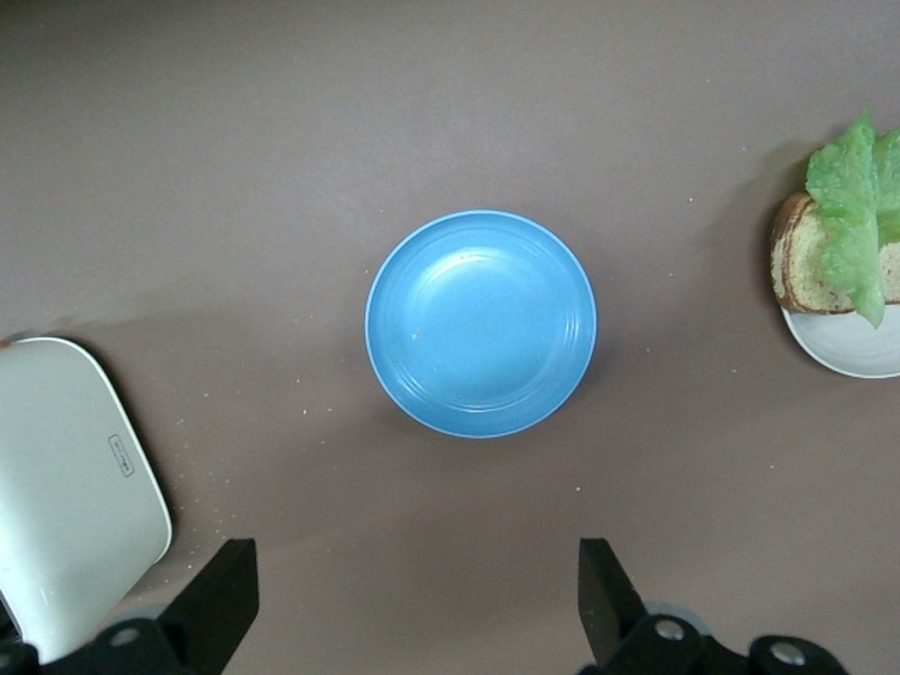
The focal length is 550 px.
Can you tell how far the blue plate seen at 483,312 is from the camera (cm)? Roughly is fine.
Roughly 48 cm
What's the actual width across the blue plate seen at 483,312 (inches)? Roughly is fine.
Roughly 8 in
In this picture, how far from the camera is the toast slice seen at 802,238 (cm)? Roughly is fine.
Roughly 43 cm
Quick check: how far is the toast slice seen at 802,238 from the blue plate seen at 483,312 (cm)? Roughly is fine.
Roughly 26 cm
